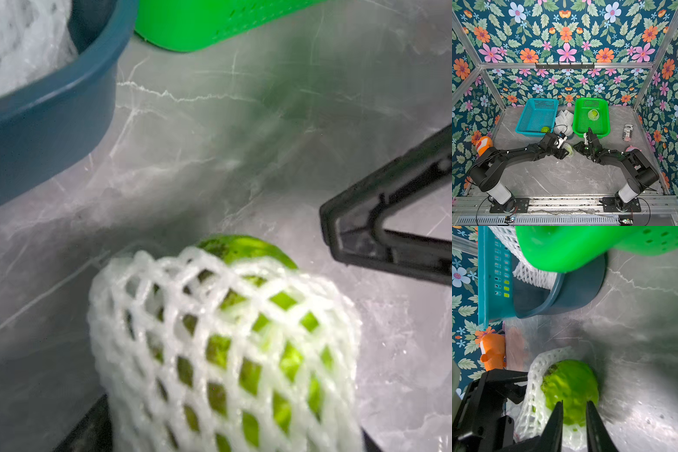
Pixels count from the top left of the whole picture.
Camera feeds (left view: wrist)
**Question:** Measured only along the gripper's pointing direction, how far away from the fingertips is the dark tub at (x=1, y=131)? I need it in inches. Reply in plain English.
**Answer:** Ignoring sideways offset, the dark tub at (x=1, y=131) is ahead of the fingertips along the tool axis by 0.7 inches.

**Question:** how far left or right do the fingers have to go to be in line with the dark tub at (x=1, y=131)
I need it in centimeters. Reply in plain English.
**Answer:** To line the gripper up with the dark tub at (x=1, y=131), it needs to move 5.8 centimeters left.

